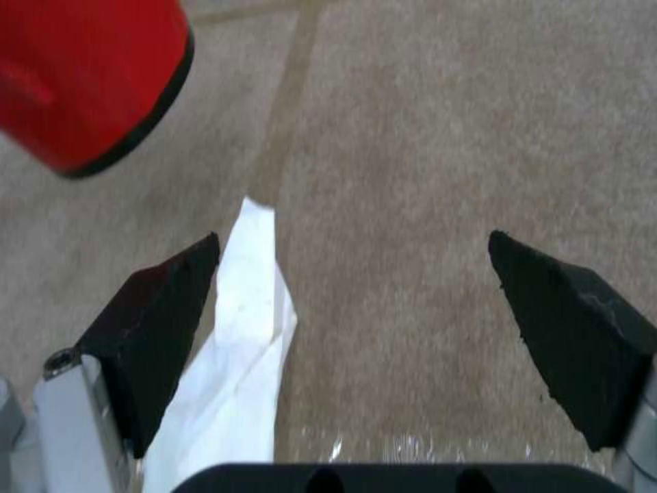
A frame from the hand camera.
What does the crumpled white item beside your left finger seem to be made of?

Thin paper or tissue

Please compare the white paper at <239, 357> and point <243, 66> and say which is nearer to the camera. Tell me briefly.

Pretty sure it's the white paper at <239, 357>.

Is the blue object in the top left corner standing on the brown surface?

The object in the top left corner is red with a black rim, not blue.

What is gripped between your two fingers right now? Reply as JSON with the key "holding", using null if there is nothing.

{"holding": null}

